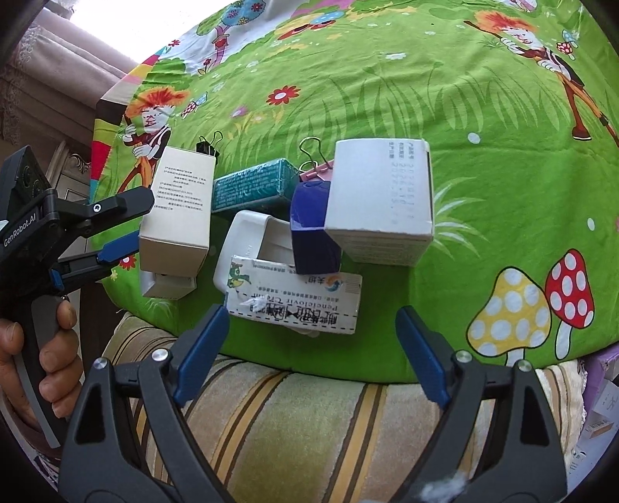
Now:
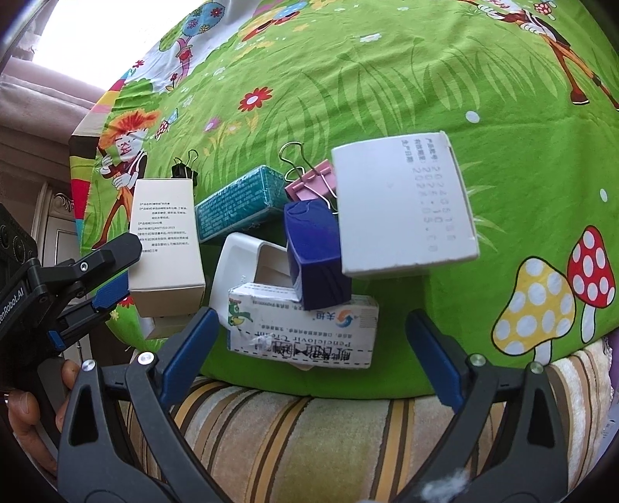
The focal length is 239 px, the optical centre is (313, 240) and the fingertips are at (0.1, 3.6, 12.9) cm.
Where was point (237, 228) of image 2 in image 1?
[248, 207]
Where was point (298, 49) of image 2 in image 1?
[329, 56]
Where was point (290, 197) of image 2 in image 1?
[302, 181]
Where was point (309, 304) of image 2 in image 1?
[302, 268]
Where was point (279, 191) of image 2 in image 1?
[292, 182]
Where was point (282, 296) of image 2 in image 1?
[280, 263]
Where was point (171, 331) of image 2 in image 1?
[169, 292]
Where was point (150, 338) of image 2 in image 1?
[146, 297]
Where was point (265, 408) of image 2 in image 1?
[247, 374]
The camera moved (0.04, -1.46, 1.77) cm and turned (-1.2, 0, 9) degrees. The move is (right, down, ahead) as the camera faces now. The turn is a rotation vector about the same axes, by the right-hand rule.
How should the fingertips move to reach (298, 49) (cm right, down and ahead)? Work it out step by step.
Match in image 1: (329, 56)
Lens distortion: too large to triangulate
Estimated depth ≈ 19.0 cm
Right of the camera ≈ -1.6 cm
Down from the camera ≈ -20.0 cm
Offset = (right, down, depth) - fingertips = (-1.6, -20.0, 19.0) - (0.1, 3.6, 12.9) = (-1.7, -23.6, 6.1) cm
Between the fingers? no
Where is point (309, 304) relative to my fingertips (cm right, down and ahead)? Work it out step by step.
Match in image 1: (302, 268)
Lens distortion: small
Without the rotation = (302, 268) rotated by (1.2, 0, -9) degrees = (306, 264)
Disparity in y = 264 - 304 = -40 px
Pixels from centre = 264 - 240 = 24 px
Depth = (focal length · move down - pixels from centre · move ahead) / disparity = (239 · (-1.46) - 24 · 1.77) / (-40) = (-348.94 - 42.48) / (-40) = -391.42 / (-40) = 9.8 cm
Right of the camera = (x - centre x) · depth / focal length = (309 - 313) · 9.8 / 239 = -0.2 cm
Down from the camera = (y - centre y) · depth / focal length = (304 - 240) · 9.8 / 239 = 2.6 cm
Offset = (right, down, depth) - fingertips = (-0.2, 2.6, 9.8) - (0.1, 3.6, 12.9) = (-0.3, -1.0, -3.1) cm
Between the fingers? maybe
